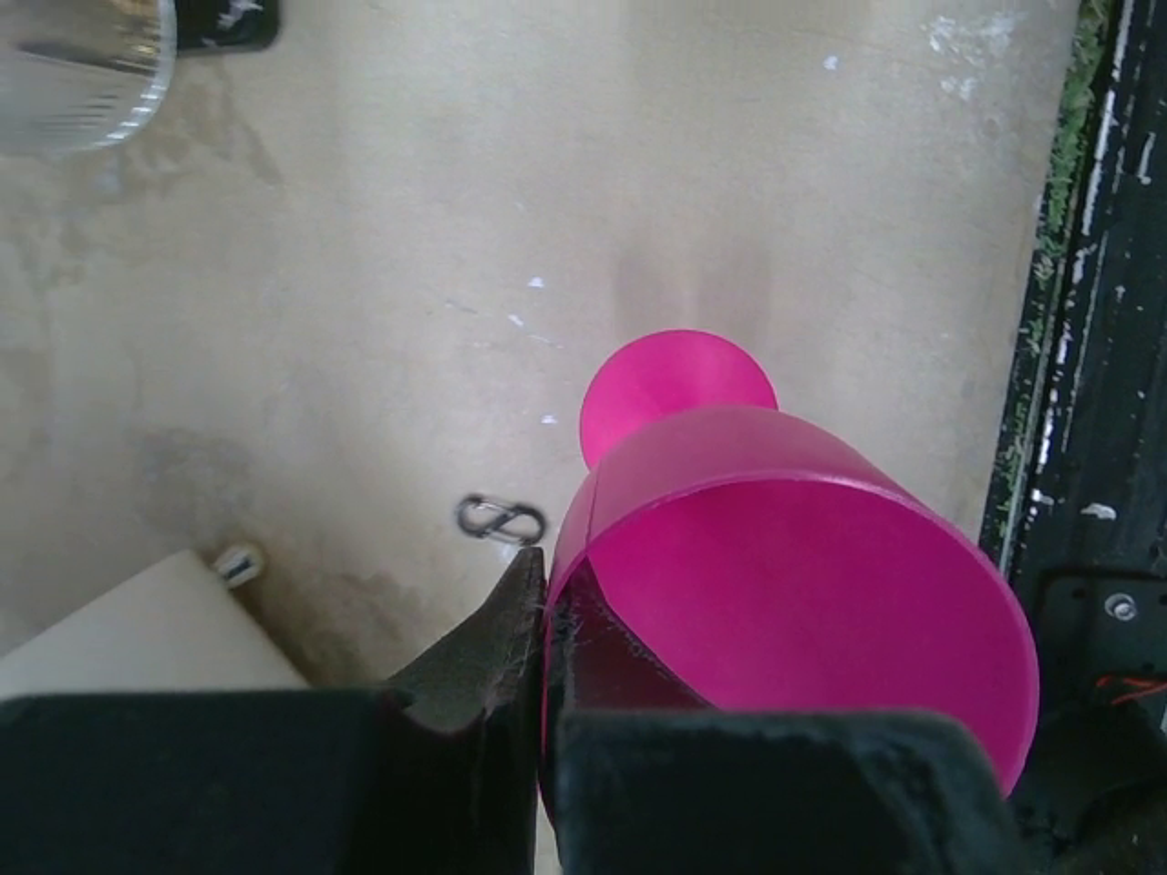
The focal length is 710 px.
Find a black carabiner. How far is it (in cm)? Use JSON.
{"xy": [484, 518], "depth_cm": 40.2}
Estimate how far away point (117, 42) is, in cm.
16.7
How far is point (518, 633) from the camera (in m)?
0.097
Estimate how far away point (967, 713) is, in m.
0.126
